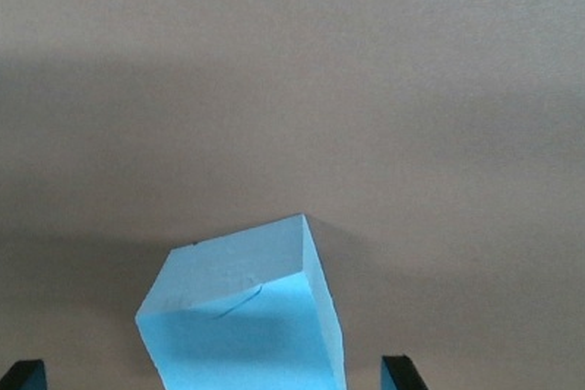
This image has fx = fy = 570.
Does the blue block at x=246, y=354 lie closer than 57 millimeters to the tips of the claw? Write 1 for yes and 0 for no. 1
